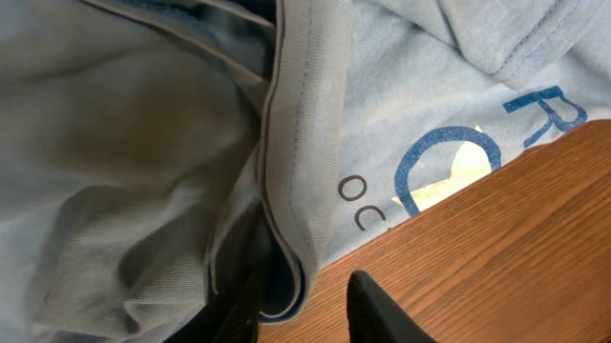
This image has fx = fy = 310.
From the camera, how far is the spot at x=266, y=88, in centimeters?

I'd say 10.8 cm.

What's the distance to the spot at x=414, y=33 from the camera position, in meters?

Depth: 0.120 m.

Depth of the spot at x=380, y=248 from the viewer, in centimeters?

Maybe 17.7 cm.

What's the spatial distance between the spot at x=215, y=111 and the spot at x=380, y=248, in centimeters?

It comes to 11.8 cm.

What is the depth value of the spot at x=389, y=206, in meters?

It's roughly 0.160 m from the lens.

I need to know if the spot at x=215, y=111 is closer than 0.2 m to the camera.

Yes

